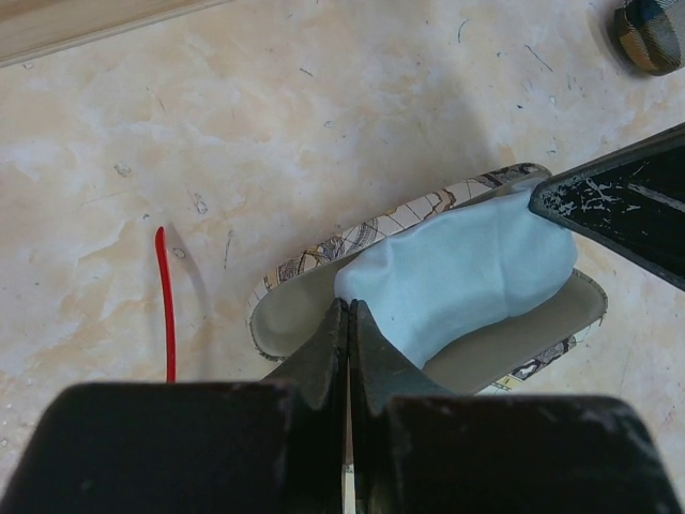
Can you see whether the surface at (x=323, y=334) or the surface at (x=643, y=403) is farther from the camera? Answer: The surface at (x=643, y=403).
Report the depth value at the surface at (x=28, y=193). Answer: 183 millimeters.
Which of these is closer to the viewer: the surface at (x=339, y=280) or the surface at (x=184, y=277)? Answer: The surface at (x=339, y=280).
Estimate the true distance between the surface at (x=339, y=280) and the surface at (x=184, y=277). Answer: 88 millimeters.
